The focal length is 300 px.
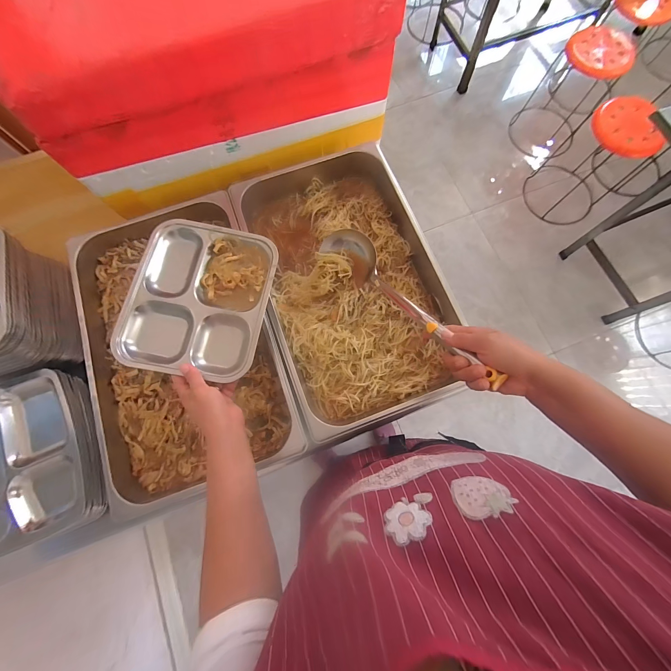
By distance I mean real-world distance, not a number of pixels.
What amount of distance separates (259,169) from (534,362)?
618 mm

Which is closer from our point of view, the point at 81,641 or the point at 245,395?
the point at 245,395

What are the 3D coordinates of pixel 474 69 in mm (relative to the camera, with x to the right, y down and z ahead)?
(769, -1475, 1663)

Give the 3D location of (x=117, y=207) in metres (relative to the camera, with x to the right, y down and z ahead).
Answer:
(-0.439, -0.257, 0.603)

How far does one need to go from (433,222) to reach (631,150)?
840mm

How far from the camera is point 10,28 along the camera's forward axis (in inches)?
15.32

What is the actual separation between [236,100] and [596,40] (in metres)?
1.725

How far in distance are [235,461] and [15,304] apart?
0.512 meters

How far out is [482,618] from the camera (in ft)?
0.536

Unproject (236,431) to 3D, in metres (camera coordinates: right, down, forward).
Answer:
(-0.133, 0.128, 0.401)

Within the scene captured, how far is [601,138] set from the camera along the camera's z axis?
1381 millimetres

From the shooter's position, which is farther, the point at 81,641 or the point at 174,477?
the point at 81,641

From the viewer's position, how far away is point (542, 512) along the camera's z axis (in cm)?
20.5

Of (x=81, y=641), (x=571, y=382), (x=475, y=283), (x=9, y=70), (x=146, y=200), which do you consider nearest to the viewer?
(x=571, y=382)

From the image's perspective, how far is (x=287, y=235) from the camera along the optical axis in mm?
652

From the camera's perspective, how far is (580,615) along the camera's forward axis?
0.506 ft

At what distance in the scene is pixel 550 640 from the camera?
15.0 centimetres

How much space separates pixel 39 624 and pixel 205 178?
1115mm

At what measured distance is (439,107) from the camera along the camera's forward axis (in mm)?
1822

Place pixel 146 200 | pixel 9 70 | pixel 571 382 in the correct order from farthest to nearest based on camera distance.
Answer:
pixel 146 200
pixel 9 70
pixel 571 382

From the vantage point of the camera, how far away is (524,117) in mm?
1755

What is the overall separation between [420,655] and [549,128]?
2.346 m

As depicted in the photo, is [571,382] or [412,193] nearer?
[571,382]
